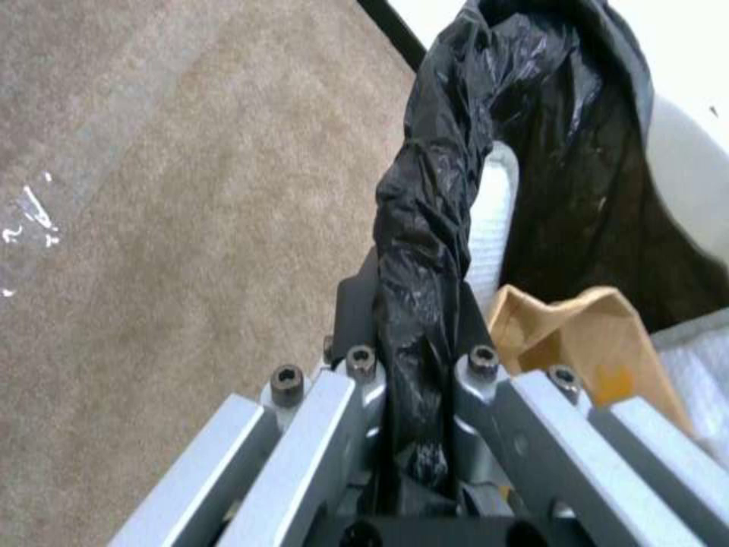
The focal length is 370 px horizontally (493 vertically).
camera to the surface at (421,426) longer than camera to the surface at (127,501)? no
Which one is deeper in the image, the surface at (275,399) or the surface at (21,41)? the surface at (21,41)
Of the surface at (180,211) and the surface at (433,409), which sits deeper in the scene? the surface at (180,211)
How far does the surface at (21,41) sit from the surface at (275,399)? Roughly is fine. 567 millimetres
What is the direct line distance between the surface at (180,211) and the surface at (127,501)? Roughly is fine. 266 millimetres
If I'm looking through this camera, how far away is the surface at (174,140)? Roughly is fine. 516 millimetres
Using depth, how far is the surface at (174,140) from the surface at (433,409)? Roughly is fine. 534 millimetres
